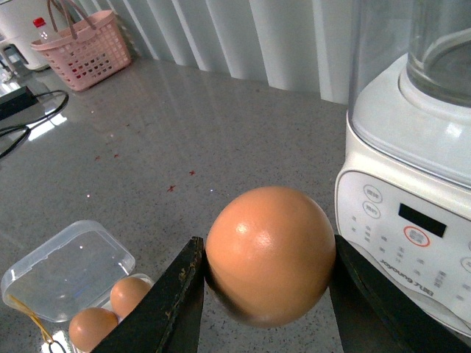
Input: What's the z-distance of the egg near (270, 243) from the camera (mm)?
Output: About 82 millimeters.
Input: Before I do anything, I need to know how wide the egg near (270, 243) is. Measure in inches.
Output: About 1.5 inches.
